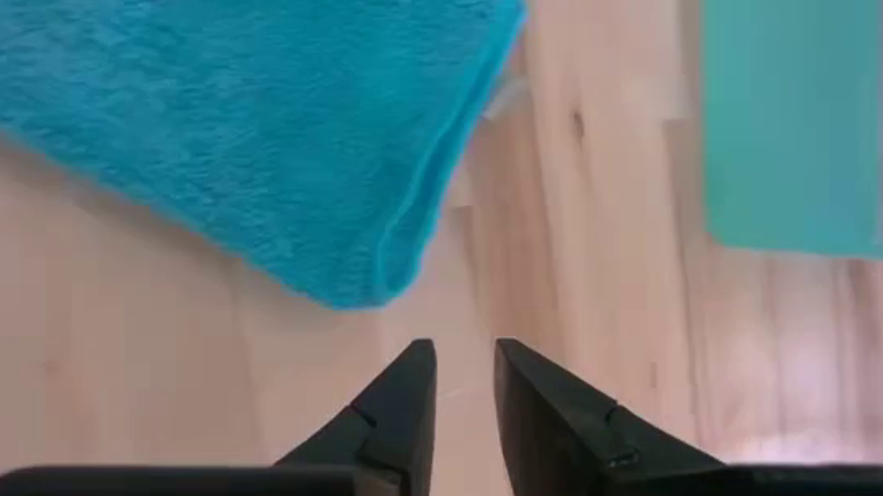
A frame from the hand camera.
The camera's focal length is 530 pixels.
For alignment with the blue towel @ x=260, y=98, the direction of travel is left.
The gripper-frame vertical offset from the gripper line to the blue towel comes out to 0.05 meters up.
Projected onto the approach axis, the distance from the fingertips to the blue towel comes to 0.07 meters.
